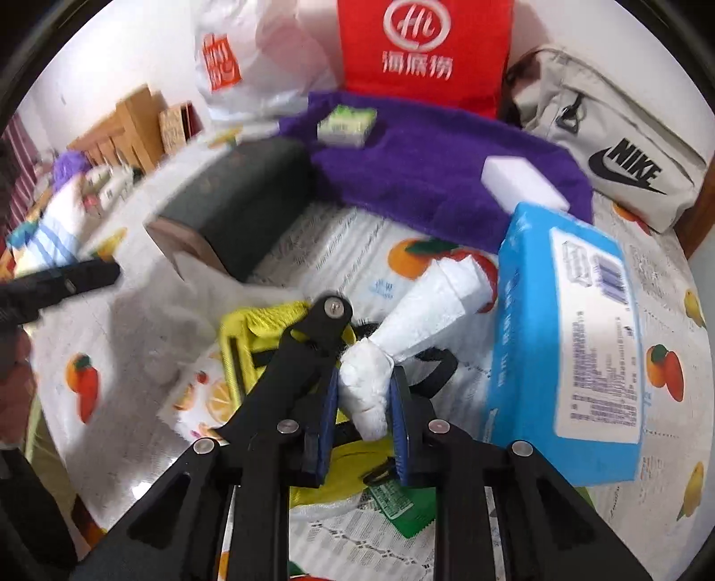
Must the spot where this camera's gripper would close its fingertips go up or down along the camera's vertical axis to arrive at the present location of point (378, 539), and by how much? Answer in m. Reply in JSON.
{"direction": "down", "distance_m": 0.084}

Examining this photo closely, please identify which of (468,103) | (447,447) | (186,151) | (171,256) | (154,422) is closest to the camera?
(447,447)

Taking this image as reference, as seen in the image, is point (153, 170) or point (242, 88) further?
point (153, 170)

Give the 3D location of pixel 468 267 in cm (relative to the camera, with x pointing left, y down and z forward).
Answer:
(-4.7, -1.6, 11.5)

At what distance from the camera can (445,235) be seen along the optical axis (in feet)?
0.641

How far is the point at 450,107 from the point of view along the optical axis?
284 mm

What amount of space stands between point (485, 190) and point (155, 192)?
0.410 meters

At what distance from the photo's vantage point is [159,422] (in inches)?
5.24

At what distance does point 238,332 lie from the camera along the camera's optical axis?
0.426 feet

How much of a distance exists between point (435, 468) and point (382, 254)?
0.154 m

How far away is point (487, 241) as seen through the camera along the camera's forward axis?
7.23 inches

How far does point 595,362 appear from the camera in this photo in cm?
8.7

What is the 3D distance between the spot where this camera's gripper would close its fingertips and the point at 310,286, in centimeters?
8.2

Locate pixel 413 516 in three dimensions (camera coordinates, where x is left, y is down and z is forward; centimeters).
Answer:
(-2.5, 10.7, 10.6)

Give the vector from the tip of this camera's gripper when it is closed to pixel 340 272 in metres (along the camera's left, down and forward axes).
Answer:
(0.017, -0.058, 0.060)

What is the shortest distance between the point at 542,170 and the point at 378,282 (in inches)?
9.55

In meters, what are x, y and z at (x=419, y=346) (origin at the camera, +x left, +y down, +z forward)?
(-0.024, 0.018, 0.112)

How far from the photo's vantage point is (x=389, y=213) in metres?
0.206

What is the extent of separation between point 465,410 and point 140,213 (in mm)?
405

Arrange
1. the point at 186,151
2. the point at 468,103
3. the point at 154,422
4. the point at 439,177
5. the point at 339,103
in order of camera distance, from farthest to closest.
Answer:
the point at 186,151 > the point at 339,103 > the point at 468,103 > the point at 439,177 > the point at 154,422

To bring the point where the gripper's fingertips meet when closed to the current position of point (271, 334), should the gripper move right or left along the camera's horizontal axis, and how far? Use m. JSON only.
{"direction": "left", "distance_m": 0.045}

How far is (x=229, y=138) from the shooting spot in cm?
33.3

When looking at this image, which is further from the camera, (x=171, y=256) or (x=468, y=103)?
(x=468, y=103)

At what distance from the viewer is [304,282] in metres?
0.186

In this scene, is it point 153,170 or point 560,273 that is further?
point 153,170

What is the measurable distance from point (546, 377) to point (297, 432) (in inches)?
3.70

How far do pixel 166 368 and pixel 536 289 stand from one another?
22.5cm
